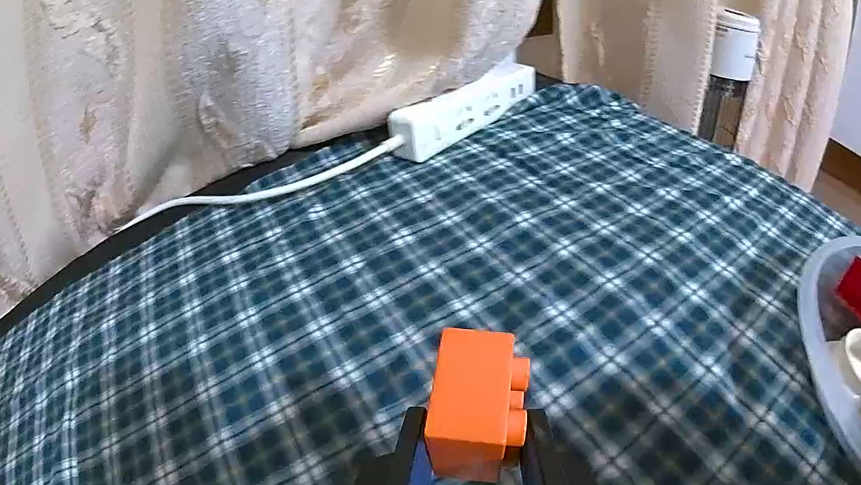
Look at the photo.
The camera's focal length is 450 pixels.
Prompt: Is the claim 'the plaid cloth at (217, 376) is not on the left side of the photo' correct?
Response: no

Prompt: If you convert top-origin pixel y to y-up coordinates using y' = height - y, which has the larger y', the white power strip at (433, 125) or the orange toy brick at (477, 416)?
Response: the white power strip

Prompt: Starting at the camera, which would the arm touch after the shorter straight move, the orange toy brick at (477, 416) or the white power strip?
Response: the orange toy brick

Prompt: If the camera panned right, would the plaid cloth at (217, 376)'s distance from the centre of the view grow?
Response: yes

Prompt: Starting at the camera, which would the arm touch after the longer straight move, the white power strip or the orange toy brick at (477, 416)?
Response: the white power strip

